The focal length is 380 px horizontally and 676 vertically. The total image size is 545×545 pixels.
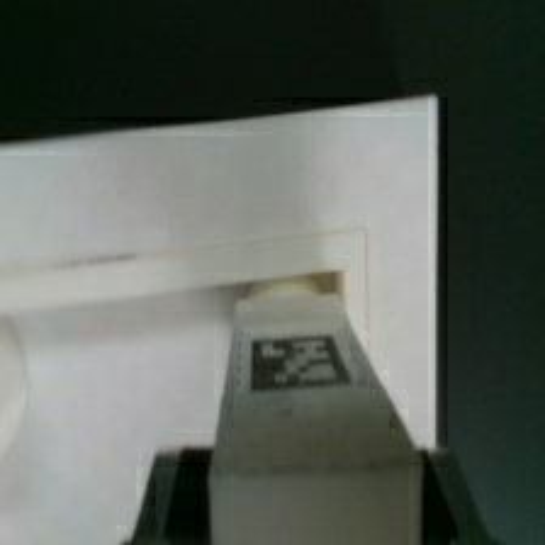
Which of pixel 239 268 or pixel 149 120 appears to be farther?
pixel 149 120

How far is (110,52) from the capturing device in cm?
13.3

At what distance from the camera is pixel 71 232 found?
11.3 centimetres

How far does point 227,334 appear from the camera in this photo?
14.3cm

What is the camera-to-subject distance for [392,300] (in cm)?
11.5

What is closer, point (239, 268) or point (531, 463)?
point (239, 268)

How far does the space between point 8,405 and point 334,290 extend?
11.9 cm

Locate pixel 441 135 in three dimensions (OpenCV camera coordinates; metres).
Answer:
(0.058, -0.027, 0.136)

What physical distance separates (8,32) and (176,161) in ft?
0.24

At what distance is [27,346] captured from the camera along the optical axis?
0.14 metres

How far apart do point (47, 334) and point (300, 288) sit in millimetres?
97

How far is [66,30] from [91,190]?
4.4 centimetres

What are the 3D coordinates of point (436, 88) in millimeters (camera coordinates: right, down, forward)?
(56, -35, 135)

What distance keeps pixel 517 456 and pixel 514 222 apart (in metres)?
0.05

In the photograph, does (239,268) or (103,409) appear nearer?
(239,268)

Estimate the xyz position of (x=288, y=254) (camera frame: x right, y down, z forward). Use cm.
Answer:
(0.3, -0.2, 11.3)

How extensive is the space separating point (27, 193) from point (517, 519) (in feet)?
0.61

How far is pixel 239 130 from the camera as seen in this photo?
0.357 feet

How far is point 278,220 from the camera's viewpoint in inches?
4.42

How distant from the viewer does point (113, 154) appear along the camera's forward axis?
110 millimetres

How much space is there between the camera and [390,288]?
11.5 centimetres
